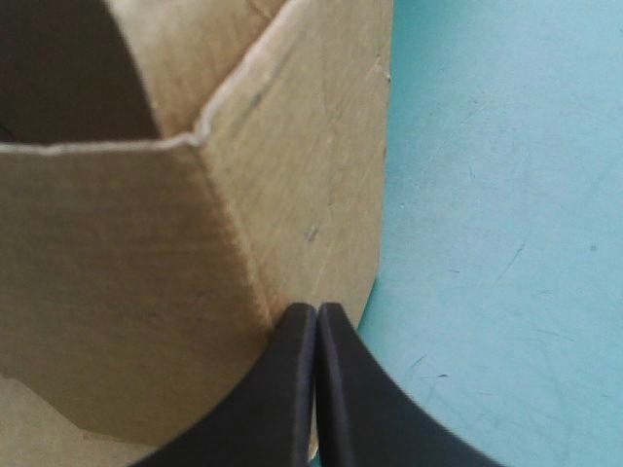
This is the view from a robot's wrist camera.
Query: Could you figure out which of point x=575, y=258 and point x=141, y=243 is farther away?
Options: point x=141, y=243 | point x=575, y=258
Result: point x=575, y=258
Query: Could you figure out which of point x=27, y=193 and point x=391, y=232 is farther away?
Options: point x=27, y=193 | point x=391, y=232
Result: point x=391, y=232
Query: Could you figure out which of point x=269, y=120 and point x=462, y=418 is farther away?
Options: point x=269, y=120 | point x=462, y=418
Result: point x=462, y=418
Query: What distance is point x=417, y=394 from the camera at?
Options: 0.151 m | 0.237 m
Result: 0.237 m
Query: What's the spatial distance between point x=269, y=120 and point x=417, y=394?
Options: 0.088 m | 0.191 m | 0.282 m | 0.130 m
Result: 0.191 m
